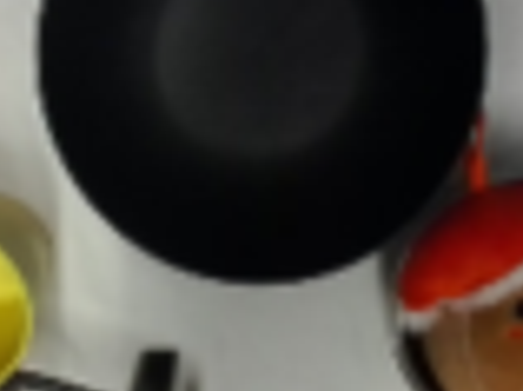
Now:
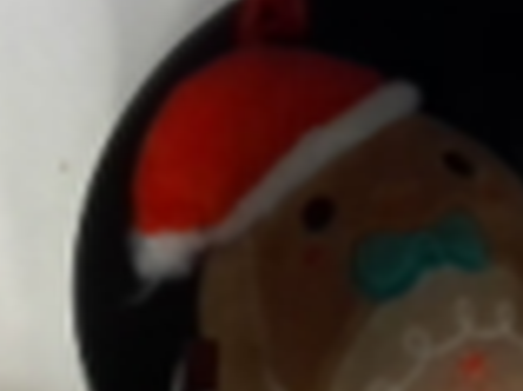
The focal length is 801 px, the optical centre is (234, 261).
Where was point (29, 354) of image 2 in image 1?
out of view
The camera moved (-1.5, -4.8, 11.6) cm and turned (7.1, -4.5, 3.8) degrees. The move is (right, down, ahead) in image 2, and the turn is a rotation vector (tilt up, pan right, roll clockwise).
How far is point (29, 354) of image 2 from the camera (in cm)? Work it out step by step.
Match in image 1: out of view, so can't triangulate
Depth by eye ≈ 27.8 cm
